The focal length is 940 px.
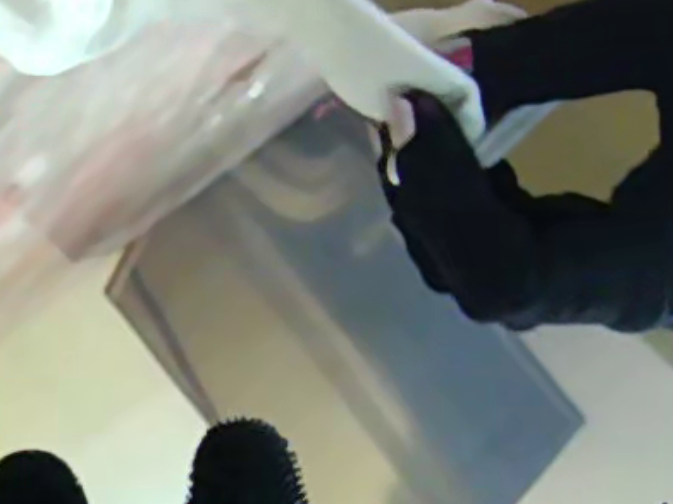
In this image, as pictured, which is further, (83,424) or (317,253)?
(317,253)

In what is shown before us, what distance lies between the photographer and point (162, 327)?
74.3 cm

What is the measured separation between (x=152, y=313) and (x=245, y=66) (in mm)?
258

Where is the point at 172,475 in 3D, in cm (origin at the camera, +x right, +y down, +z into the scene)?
(-11.8, 16.6, 69.5)

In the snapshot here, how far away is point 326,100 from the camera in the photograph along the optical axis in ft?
3.14

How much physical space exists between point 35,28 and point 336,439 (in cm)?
61.4

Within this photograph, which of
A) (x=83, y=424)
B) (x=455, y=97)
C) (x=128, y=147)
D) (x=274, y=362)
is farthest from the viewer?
(x=274, y=362)

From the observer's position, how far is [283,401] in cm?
79.4

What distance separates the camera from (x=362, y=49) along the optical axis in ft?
0.84

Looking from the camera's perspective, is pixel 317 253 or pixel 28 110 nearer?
pixel 28 110

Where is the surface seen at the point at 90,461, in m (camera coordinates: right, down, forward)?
(-0.171, 0.148, 0.652)

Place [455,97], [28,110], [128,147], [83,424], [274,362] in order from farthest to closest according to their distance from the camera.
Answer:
1. [274,362]
2. [83,424]
3. [128,147]
4. [28,110]
5. [455,97]

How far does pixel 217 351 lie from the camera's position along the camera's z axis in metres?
0.77

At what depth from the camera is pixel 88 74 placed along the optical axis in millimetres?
339

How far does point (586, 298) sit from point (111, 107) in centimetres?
21.0

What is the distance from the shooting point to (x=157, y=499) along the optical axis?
677mm

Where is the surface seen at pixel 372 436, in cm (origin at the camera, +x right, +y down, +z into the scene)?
(3.0, 15.8, 84.2)

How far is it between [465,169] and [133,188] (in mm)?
347

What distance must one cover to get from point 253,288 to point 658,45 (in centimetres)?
58.1

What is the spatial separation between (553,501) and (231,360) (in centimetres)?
35.6

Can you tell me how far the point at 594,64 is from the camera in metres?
0.26

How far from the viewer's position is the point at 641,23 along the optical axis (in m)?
0.26
